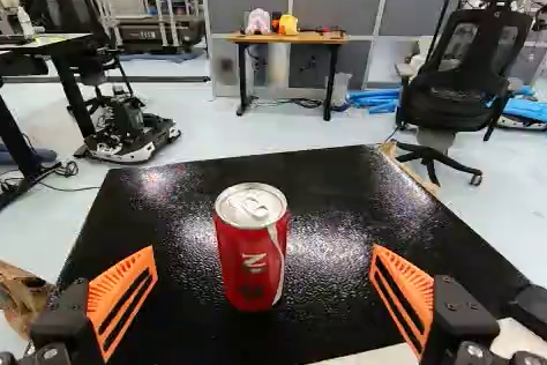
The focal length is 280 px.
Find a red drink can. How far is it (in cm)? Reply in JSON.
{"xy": [247, 263], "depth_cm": 20.3}
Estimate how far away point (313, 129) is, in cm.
248.6
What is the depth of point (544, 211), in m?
1.577
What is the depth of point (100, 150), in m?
1.966
